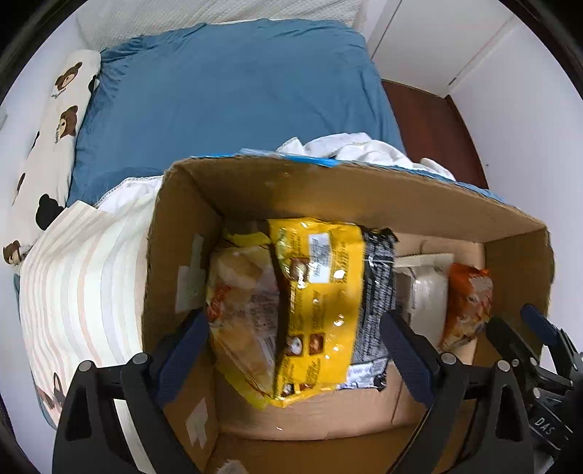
### From the point at (293, 95), how far is the point at (276, 82) (cm)? Use a full sentence.
Going straight from the point at (293, 95) to the point at (276, 82) covers 8.7 cm.

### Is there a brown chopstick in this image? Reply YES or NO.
NO

### Point to the open cardboard box. Write N/A for anything that's not in the picture.
(346, 178)

### Let me know the depth of the yellow packet at (317, 291). Use cm. Use a full sentence. Write N/A for anything that's not in the picture.
The range from the camera to the yellow packet at (317, 291) is 15.2 cm.

